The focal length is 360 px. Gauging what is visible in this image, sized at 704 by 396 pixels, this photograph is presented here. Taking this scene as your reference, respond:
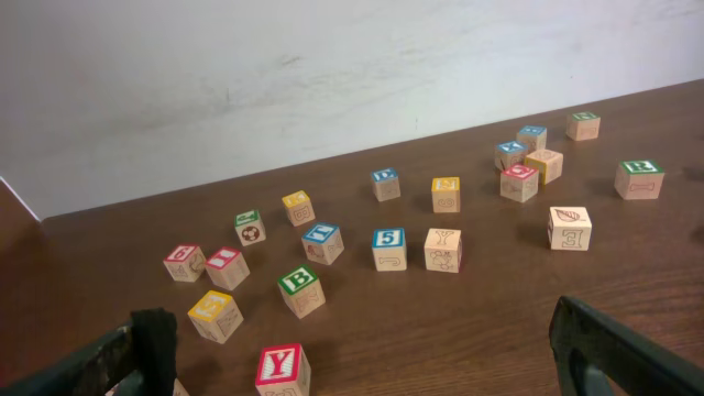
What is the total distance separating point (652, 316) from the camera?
0.850 ft

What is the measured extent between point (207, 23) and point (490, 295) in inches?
20.05

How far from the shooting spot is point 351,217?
45.0 centimetres

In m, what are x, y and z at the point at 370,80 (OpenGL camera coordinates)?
(0.028, 0.187, -0.566)

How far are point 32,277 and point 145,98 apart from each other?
0.964 feet

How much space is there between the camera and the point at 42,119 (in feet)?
1.82

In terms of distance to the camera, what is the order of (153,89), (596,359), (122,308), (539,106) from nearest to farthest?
(596,359)
(122,308)
(153,89)
(539,106)

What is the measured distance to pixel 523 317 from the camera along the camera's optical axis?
0.919 feet

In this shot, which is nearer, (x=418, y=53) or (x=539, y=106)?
(x=418, y=53)

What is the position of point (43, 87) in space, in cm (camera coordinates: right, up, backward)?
(-46.6, 16.8, -53.2)

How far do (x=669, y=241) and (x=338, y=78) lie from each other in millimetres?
452

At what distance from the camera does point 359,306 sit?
1.059ft

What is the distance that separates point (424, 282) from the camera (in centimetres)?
33.3

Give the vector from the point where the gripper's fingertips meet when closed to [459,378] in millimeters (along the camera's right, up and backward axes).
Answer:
(76, -92, -153)

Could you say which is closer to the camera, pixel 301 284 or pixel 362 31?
pixel 301 284

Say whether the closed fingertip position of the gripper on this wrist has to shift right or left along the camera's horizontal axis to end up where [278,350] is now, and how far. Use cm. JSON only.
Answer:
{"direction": "left", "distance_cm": 5.3}

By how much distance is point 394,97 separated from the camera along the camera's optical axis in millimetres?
582

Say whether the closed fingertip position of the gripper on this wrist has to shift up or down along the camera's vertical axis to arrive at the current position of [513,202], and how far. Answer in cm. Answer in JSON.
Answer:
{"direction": "up", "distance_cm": 2.9}

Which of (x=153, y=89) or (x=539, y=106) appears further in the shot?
(x=539, y=106)

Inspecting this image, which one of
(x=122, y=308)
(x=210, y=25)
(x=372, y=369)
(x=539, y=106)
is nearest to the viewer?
(x=372, y=369)

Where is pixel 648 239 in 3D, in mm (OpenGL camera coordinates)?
(270, -37, -323)

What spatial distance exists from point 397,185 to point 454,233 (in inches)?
5.62

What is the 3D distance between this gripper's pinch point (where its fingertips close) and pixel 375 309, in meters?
0.23

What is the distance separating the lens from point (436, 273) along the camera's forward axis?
340 millimetres

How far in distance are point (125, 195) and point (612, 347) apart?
28.35 inches

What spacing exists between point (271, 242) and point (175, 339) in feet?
1.16

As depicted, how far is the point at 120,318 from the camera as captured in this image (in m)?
0.37
